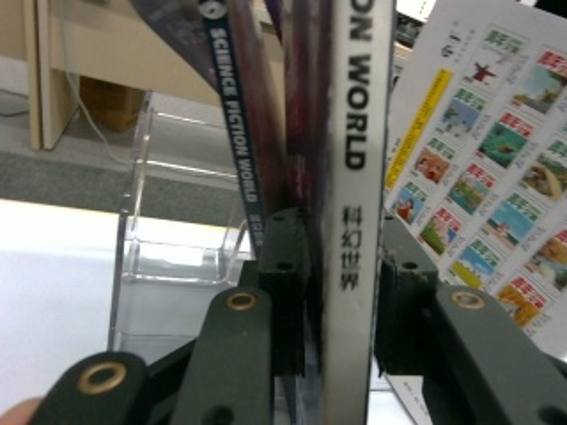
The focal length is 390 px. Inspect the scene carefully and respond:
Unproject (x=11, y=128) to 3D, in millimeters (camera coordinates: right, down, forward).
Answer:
(-1071, -332, 1548)

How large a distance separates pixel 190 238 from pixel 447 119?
247 millimetres

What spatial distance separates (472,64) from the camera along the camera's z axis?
23.3cm

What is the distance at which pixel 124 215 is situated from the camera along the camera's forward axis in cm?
16.1

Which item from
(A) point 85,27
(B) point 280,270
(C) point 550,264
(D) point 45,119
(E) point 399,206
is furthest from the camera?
(D) point 45,119

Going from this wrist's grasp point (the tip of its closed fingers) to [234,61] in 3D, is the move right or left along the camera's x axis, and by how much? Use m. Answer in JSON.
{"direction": "left", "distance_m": 0.028}

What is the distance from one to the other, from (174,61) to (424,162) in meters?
1.315

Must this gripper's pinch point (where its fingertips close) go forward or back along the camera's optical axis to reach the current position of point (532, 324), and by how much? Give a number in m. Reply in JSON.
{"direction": "forward", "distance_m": 0.099}

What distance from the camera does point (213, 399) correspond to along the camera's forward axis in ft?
0.165

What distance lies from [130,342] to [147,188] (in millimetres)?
1329

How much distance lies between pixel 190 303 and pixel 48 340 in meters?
0.096

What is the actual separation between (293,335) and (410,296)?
0.082ft

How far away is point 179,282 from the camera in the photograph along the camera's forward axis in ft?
1.058

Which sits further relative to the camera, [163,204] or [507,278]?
[163,204]

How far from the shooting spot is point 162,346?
27.1 centimetres

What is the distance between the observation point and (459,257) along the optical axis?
25.1 cm

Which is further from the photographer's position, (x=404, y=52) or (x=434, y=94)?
(x=404, y=52)

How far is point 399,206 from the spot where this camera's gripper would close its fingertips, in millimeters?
194

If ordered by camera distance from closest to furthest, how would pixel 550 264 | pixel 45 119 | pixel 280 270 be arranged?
pixel 280 270 → pixel 550 264 → pixel 45 119

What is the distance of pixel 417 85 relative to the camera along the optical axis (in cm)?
26.2

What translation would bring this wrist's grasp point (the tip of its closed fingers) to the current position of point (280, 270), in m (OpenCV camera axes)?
(-0.015, 0.004, -0.034)

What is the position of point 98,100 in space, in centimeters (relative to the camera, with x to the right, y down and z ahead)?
(-80.3, -48.9, 169.5)

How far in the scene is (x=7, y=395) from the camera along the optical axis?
221 mm

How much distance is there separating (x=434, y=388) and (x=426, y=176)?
0.219m

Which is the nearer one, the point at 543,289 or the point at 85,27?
the point at 543,289

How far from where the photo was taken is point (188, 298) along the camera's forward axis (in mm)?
312

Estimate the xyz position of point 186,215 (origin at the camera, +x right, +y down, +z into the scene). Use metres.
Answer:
(-0.361, 0.010, 1.458)
